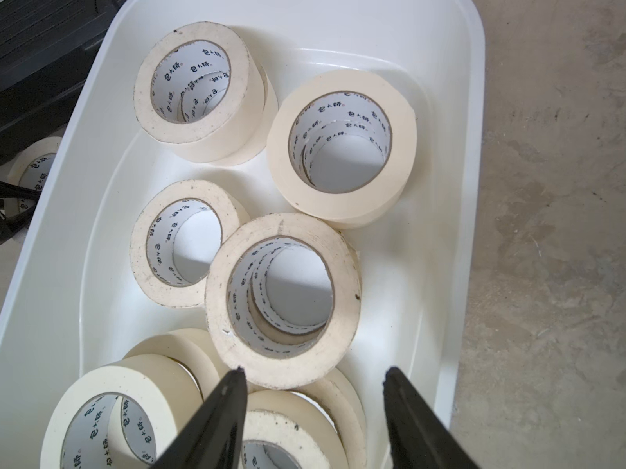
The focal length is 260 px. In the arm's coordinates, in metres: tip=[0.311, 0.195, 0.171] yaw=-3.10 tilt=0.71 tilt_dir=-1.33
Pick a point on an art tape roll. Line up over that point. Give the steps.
Art tape roll: pixel (350, 103)
Going straight down, the gripper lands at: (333, 345)
Error right in the image ≈ 0.015 m
Error up in the image ≈ 0.179 m
Image right, in the arm's axes = (cos(yaw), sin(yaw)) = (cos(-3.10), sin(-3.10)) = (-0.999, -0.042)
Image up, in the arm's axes = (-sin(yaw), cos(yaw)) = (0.042, -0.999)
Move = error right × image right + error up × image up = 0.015 × (-0.999, -0.042) + 0.179 × (0.042, -0.999) = (-0.007, -0.179) m
Goal = tip + move = (0.311, 0.195) + (-0.007, -0.179) = (0.304, 0.016) m
Distance to move = √((-0.007)² + (-0.179)²) = 0.179 m
Already lined up (within 0.02 m)? 0.179 ≥ 0.02, so no
